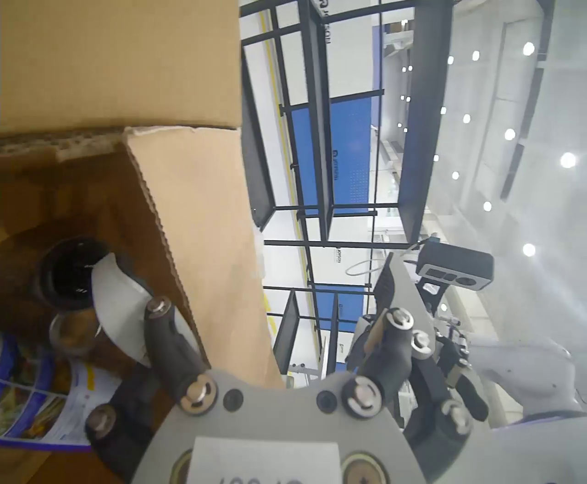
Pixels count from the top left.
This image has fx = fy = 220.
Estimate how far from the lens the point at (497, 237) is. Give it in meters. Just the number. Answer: 4.34
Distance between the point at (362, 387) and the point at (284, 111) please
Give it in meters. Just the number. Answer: 3.06
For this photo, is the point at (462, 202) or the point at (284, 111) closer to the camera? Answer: point at (284, 111)
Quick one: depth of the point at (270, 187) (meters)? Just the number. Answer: 1.23
